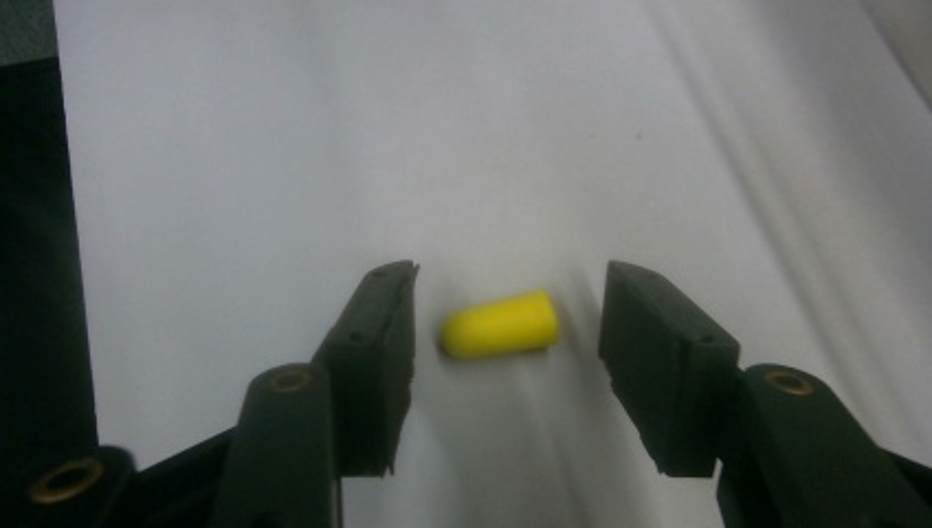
Operator: Jaw opening for the yellow earplug at (508, 324) (mm)?
Robot: 11 millimetres
Operator: What's the camera's distance to the yellow earplug at (508, 324) (mm)?
Robot: 101 millimetres
